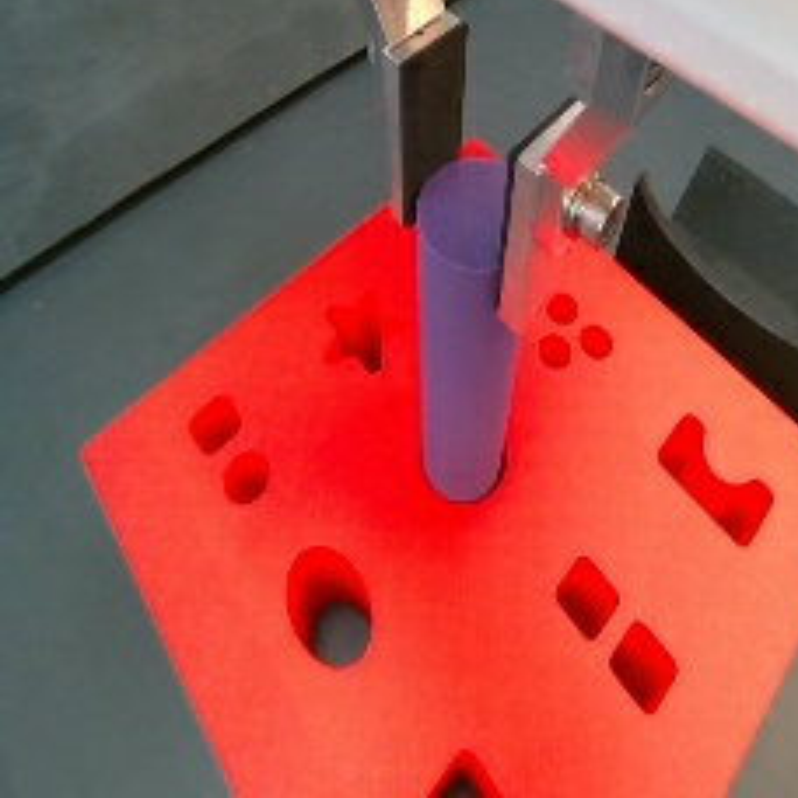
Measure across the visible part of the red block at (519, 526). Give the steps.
Actual size ≈ 23.1 cm
Opposite edges: (222, 764), (722, 364)
Apparent size = √((722 − 222)² + (764 − 364)²) = 640 px
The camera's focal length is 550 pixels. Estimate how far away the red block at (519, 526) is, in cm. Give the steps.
Distance from the camera = focal length × actual size / apparent size = 550 × 23.1 / 640 = 19.9 cm
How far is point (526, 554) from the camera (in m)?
0.206
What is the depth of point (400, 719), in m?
0.181
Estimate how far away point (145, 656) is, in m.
0.235
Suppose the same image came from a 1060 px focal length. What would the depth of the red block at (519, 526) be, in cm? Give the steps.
Distance from the camera = focal length × actual size / apparent size = 1060 × 23.1 / 640 = 38.3 cm
